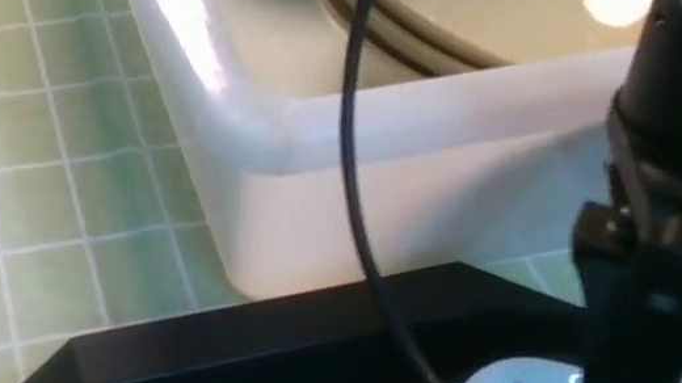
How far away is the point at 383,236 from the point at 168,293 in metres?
0.100

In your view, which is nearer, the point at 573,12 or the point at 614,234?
the point at 614,234

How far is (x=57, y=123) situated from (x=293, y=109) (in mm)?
197

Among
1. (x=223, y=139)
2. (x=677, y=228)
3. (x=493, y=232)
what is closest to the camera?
(x=677, y=228)

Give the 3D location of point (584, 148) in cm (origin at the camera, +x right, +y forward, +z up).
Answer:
(9.0, 46.8, 1.6)

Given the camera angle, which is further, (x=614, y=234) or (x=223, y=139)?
(x=223, y=139)

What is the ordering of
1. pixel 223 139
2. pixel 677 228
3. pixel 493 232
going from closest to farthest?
pixel 677 228 < pixel 223 139 < pixel 493 232

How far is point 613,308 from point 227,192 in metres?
0.179

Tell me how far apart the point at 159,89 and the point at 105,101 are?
0.092 feet

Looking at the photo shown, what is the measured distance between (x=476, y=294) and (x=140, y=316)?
139mm

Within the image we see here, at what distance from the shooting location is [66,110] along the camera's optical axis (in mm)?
565

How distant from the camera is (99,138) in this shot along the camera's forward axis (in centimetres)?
55.8

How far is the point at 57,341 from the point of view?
0.487 metres

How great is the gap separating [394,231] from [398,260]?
2.6 centimetres

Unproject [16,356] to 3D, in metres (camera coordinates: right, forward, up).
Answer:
(-0.133, 0.479, -0.068)

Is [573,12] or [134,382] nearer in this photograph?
[134,382]

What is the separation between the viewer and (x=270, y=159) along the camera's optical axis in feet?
1.305

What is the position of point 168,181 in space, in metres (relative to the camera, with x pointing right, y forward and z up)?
(-0.080, 0.548, 0.004)

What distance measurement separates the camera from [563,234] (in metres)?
0.535

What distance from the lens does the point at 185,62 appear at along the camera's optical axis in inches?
16.33

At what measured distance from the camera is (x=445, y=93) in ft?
1.326

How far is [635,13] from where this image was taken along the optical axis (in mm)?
561

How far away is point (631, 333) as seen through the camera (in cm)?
32.3
